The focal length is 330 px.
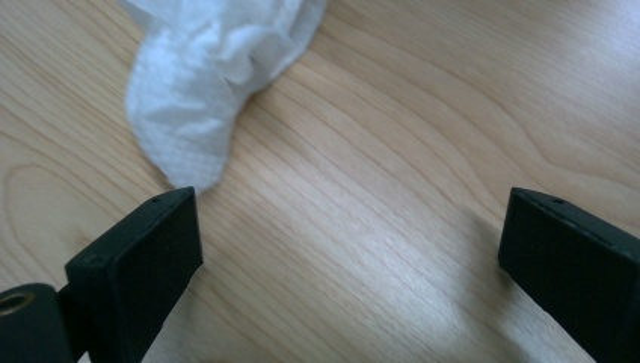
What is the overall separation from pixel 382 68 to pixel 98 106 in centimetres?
11.6

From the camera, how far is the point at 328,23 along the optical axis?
145 millimetres

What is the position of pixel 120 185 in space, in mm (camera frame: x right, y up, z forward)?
(-72, -2, 118)

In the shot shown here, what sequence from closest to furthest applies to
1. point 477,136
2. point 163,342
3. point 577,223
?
point 577,223 < point 163,342 < point 477,136

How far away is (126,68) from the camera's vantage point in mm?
139

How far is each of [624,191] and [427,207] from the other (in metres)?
0.07

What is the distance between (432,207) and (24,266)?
0.449ft

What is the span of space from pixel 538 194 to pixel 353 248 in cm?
5.3

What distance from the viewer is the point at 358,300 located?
0.10m

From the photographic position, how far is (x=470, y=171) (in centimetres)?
11.4

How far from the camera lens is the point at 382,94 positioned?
128 mm

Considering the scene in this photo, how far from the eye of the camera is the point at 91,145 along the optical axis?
125 millimetres

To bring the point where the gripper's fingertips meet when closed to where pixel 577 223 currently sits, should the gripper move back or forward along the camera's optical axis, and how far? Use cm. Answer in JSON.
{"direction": "back", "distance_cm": 4.6}

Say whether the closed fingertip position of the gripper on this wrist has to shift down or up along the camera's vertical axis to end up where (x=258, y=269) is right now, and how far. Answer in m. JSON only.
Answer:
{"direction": "down", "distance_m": 0.022}

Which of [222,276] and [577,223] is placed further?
[222,276]

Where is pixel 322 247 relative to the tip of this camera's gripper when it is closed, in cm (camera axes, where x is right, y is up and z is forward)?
(-0.8, -1.5, -0.6)

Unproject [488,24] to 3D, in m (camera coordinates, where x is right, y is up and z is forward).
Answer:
(0.073, 0.067, 0.140)

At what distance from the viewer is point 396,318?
9.7 centimetres

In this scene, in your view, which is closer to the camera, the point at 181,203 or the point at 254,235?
the point at 181,203

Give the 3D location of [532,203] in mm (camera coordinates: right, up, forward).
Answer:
(49, -5, 76)

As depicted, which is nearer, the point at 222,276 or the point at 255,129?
the point at 222,276

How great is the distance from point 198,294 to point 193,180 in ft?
0.12

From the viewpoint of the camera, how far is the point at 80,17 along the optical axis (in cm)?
15.3

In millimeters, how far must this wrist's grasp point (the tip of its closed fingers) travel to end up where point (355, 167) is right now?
13

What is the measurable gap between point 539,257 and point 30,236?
0.506 feet

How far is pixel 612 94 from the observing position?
12.4 centimetres

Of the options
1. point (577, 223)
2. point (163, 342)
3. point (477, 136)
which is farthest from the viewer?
point (477, 136)
